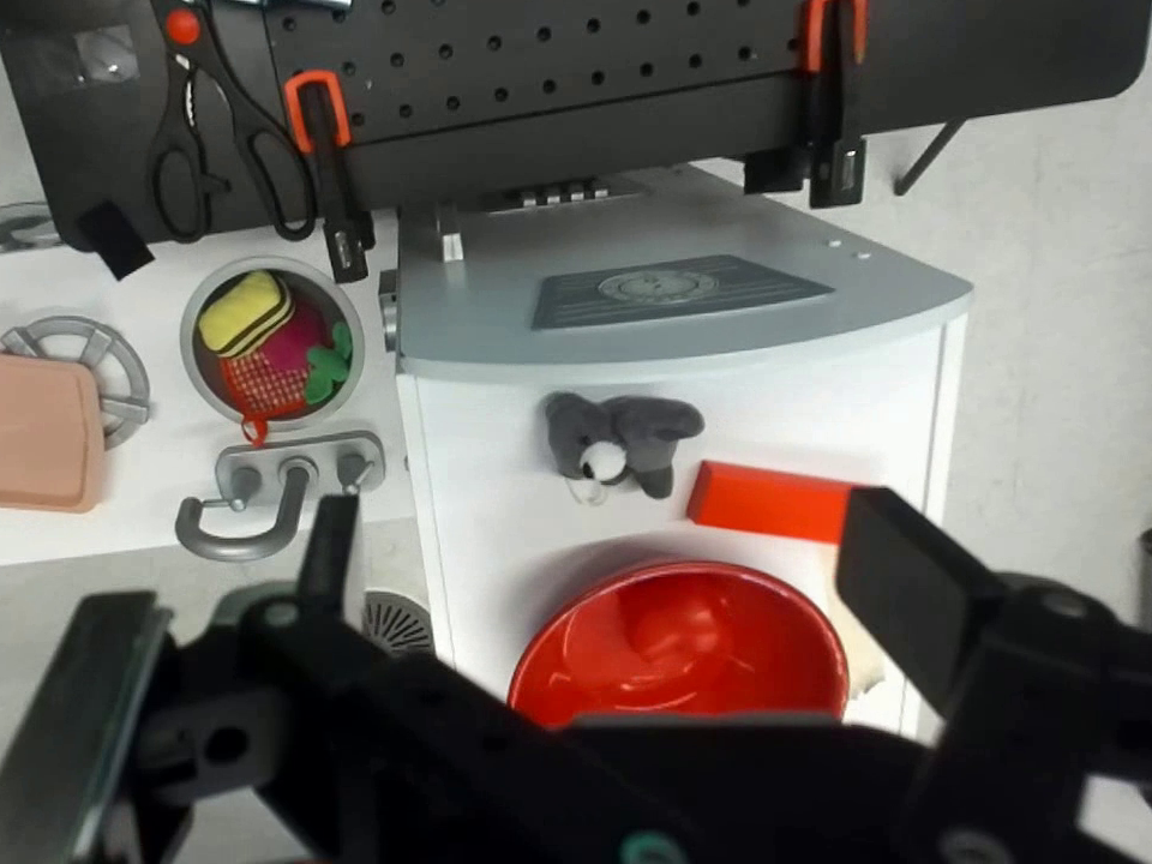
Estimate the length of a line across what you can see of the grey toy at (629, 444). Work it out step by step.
Real size ≈ 5.5 cm
Endpoints: (549, 436), (675, 450)
Size in pixels = sqrt((675 - 549)^2 + (450 - 436)^2) = 127 px
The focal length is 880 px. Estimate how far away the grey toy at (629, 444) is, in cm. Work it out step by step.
Distance = focal length * real size / size in pixels = 880 * 5.5 / 127 = 38.1 cm
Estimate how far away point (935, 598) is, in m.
0.131
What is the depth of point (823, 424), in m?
0.409
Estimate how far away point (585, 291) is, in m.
0.440
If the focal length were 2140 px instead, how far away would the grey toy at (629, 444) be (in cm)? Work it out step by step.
Distance = focal length * real size / size in pixels = 2140 * 5.5 / 127 = 92.7 cm
